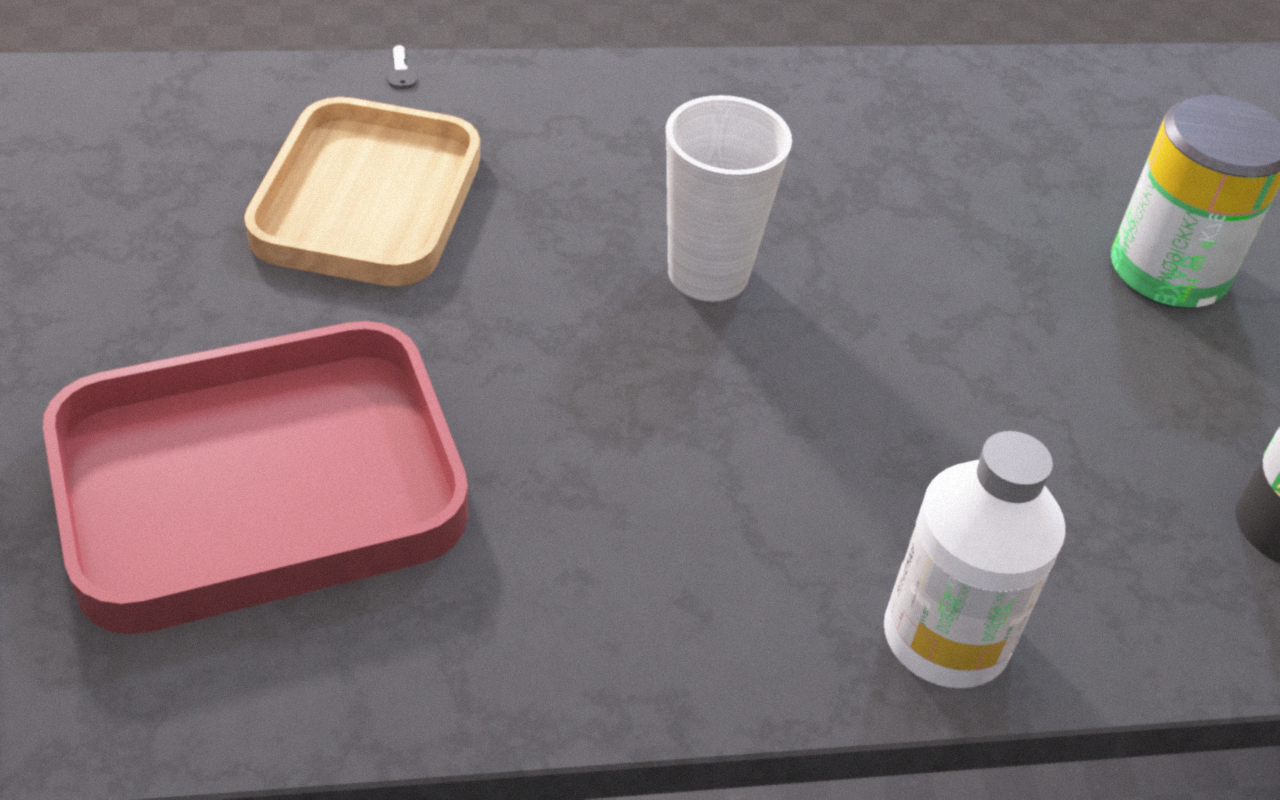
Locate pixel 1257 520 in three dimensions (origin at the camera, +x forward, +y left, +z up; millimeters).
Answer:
(798, -323, -63)

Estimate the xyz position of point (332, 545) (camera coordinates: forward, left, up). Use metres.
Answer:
(0.731, 0.147, -0.070)

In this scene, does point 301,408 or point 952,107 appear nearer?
point 301,408

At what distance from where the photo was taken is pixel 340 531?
0.764 m

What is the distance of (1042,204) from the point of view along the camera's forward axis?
0.989 metres

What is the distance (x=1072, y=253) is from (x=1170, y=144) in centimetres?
10.8

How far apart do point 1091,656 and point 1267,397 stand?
0.761ft

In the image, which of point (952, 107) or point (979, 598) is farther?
point (952, 107)

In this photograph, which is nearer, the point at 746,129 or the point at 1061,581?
the point at 1061,581

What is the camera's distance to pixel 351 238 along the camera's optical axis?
912 millimetres

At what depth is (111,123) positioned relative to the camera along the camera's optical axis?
3.192 ft

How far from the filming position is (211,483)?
779 millimetres

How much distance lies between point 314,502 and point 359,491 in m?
0.023

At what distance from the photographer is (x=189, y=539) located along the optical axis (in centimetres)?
75.4

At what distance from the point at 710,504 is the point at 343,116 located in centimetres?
38.0

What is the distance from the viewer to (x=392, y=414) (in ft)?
2.689

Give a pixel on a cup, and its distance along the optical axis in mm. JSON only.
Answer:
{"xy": [720, 199], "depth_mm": 835}

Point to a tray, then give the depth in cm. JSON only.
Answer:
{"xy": [250, 475], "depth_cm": 78.4}

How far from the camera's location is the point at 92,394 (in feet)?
2.607
